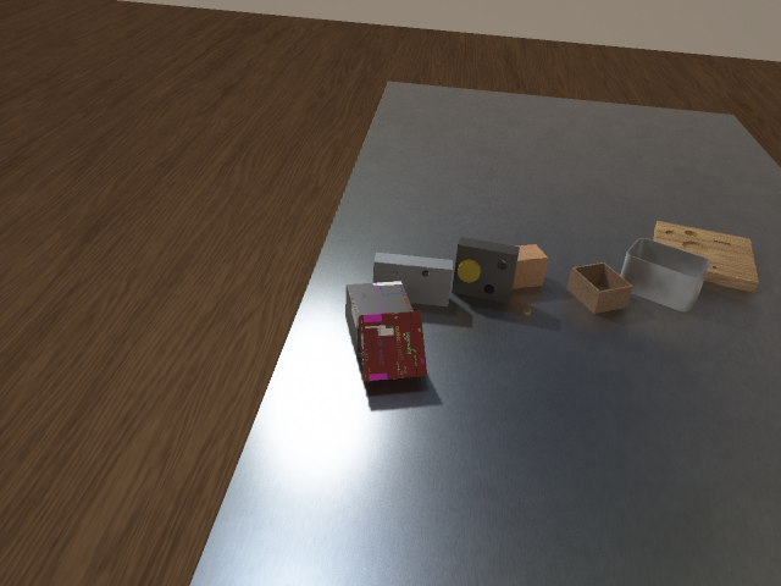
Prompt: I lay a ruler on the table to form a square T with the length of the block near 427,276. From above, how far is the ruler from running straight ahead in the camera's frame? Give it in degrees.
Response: 5

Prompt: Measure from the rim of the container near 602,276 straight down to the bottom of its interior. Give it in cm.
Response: 3.5

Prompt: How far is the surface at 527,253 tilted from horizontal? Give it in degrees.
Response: 1

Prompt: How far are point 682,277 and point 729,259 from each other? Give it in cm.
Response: 18.2

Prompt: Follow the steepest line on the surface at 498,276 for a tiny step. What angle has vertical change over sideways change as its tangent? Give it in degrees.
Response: 90

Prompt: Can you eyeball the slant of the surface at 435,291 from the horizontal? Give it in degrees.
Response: 90

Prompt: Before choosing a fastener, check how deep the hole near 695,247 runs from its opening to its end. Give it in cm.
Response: 0.5

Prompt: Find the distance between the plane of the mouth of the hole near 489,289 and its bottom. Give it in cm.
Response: 2.2

